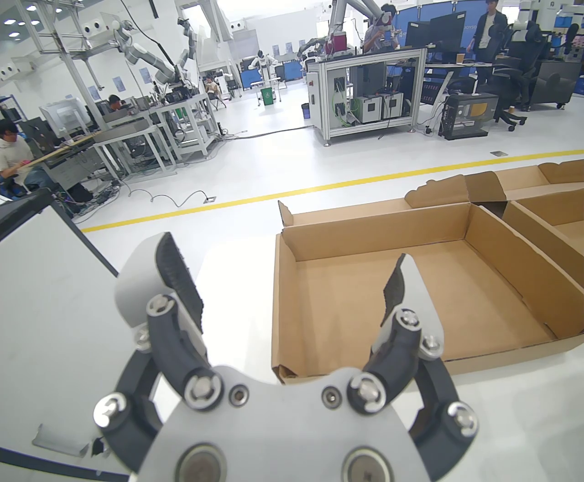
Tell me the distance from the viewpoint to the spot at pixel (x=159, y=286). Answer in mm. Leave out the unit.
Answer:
83
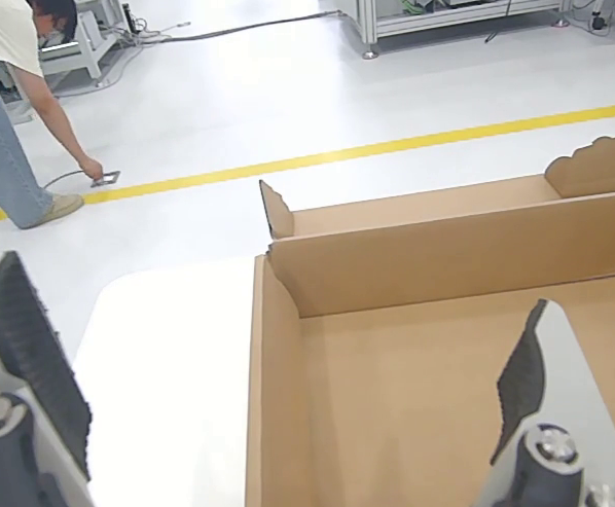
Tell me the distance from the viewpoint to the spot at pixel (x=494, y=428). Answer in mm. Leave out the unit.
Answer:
294
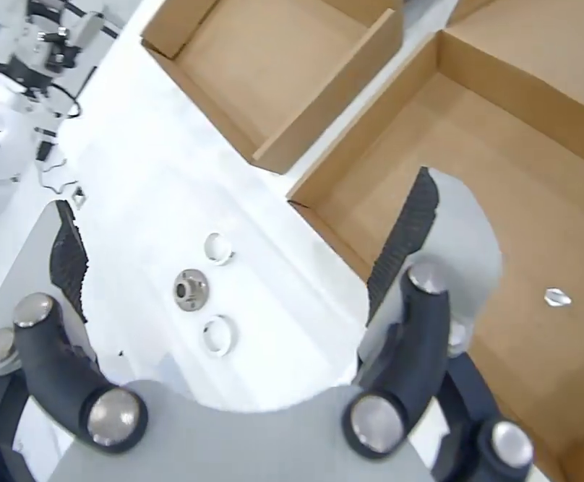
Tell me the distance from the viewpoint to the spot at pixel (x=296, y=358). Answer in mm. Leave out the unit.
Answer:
418
